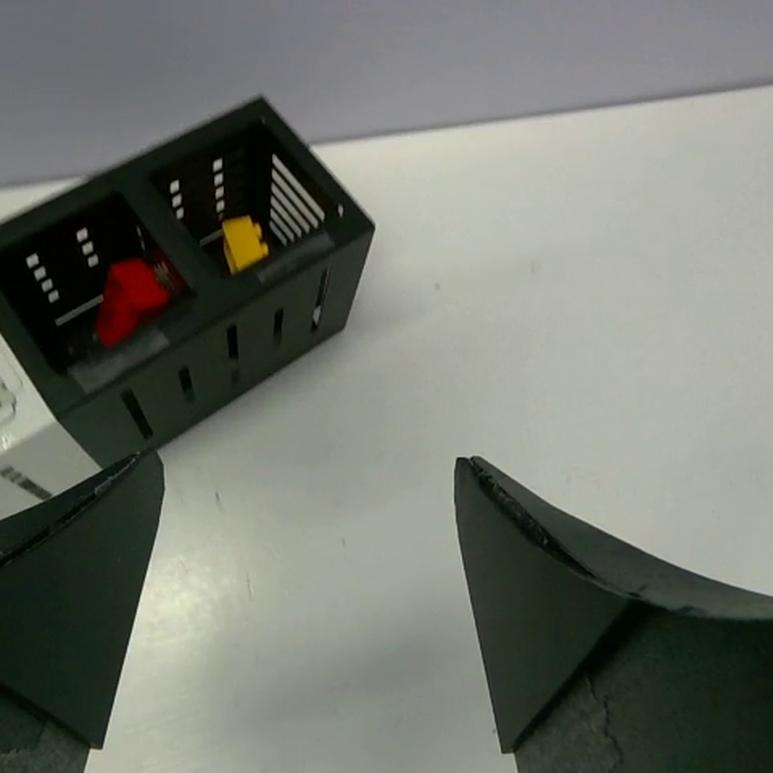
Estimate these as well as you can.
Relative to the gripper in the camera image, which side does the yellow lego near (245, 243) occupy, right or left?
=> Left
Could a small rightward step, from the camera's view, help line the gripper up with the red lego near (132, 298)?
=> No
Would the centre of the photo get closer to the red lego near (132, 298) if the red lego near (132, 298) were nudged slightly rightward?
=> Yes
